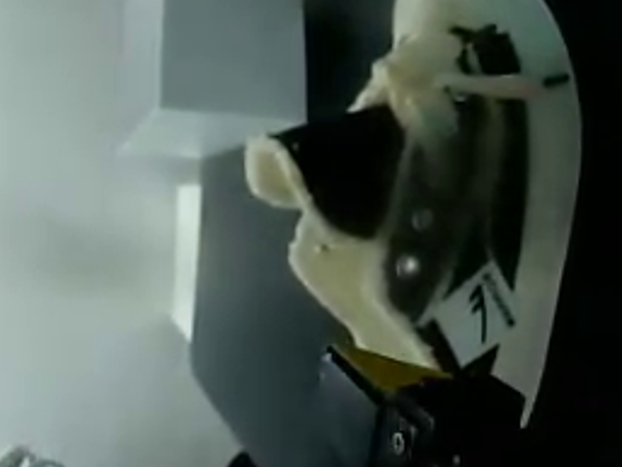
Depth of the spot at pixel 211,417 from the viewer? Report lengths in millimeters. ~1791 millimeters
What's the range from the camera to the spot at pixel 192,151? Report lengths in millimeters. ~699 millimeters
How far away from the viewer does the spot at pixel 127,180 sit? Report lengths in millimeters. ~1567 millimeters
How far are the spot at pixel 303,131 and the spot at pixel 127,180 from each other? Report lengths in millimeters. ~1490 millimeters
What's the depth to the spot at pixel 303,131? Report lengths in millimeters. ~205 millimeters
